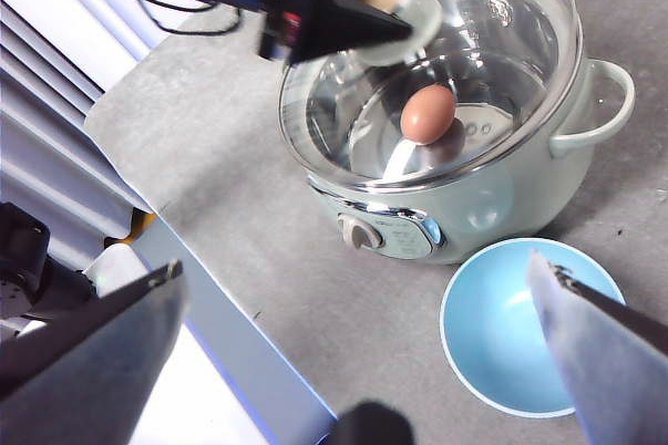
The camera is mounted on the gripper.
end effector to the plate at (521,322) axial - 8 inches
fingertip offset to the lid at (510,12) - 5 inches to the right, 2 inches up and 13 inches forward
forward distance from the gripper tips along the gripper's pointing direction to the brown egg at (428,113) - 12 inches
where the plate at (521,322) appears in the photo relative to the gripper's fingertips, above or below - below
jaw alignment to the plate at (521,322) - 5 inches to the right and 7 inches down
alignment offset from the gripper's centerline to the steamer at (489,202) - 3 inches to the right and 3 inches down
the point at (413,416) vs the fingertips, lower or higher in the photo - lower
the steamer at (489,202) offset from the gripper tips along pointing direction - 8 inches
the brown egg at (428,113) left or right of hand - right
